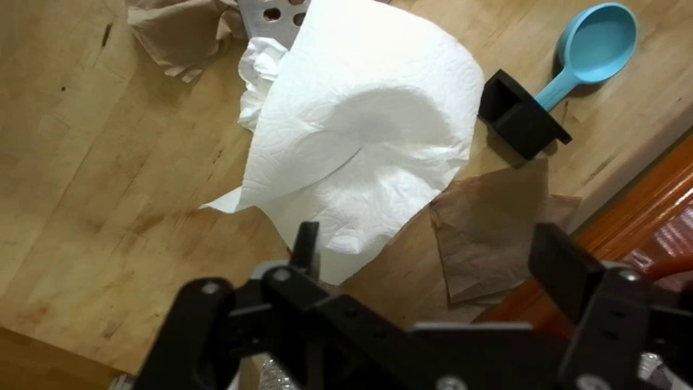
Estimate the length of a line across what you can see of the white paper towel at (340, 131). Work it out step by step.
Actual size ≈ 15.9 cm
Endpoints: (268, 93), (445, 187)
Apparent size = √((445 - 268)² + (187 - 93)²) = 200 px
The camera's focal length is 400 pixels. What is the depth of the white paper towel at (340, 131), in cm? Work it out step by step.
Distance = focal length × actual size / apparent size = 400 × 15.9 / 200 = 31.8 cm
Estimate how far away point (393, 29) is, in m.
0.292
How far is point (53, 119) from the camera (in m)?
0.377
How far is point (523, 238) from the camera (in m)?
0.499
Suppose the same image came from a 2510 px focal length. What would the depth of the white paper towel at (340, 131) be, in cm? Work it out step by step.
Distance = focal length × actual size / apparent size = 2510 × 15.9 / 200 = 199.5 cm
